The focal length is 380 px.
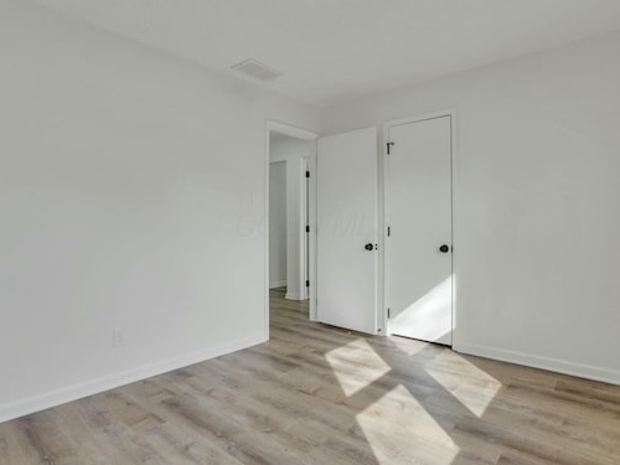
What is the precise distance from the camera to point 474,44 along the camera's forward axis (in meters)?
2.89

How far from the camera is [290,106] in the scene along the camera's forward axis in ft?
13.6

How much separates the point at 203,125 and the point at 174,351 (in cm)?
193

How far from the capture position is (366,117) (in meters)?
4.17

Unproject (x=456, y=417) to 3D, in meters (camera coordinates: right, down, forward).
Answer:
(0.88, 1.11, 2.29)

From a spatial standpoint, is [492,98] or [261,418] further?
[492,98]

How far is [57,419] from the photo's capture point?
2322 mm

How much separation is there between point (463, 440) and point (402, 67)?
2.90 meters

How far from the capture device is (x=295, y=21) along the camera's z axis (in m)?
2.58

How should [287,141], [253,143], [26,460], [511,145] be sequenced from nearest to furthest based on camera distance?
[26,460] → [511,145] → [253,143] → [287,141]

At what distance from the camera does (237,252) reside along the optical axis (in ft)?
11.9

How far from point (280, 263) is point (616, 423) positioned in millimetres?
5384

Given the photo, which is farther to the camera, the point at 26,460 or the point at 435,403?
the point at 435,403

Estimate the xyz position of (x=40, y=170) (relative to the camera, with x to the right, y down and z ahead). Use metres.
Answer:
(-1.73, -0.40, 2.43)

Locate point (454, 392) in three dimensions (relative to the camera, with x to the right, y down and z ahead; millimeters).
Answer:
(999, 1104, 2626)

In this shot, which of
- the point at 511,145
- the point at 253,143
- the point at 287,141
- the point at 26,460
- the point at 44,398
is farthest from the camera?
the point at 287,141

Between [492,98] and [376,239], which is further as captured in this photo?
[376,239]

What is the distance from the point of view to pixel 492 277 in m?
3.28

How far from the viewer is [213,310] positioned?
11.3 feet

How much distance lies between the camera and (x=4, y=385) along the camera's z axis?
2.30 meters

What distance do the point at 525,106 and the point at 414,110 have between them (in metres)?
1.00

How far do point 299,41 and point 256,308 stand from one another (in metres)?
2.46

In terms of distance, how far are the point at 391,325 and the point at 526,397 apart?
158 centimetres
